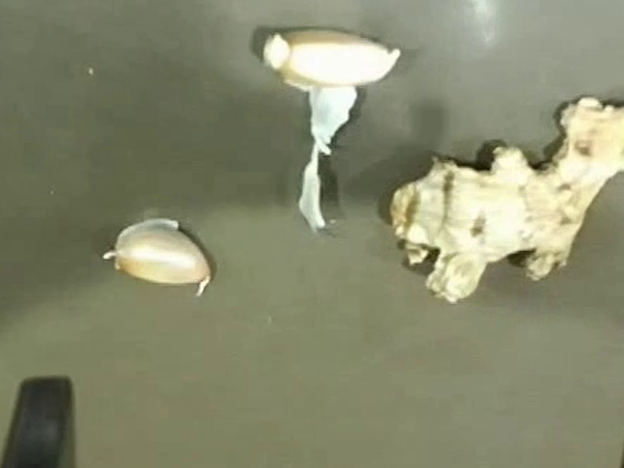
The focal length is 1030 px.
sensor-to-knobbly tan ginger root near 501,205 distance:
0.308 m
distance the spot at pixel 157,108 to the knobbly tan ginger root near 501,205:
0.104 m
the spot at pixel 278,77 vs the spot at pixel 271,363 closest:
the spot at pixel 278,77
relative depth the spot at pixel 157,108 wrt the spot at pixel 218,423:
-0.055 m
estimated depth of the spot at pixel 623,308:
0.333 m
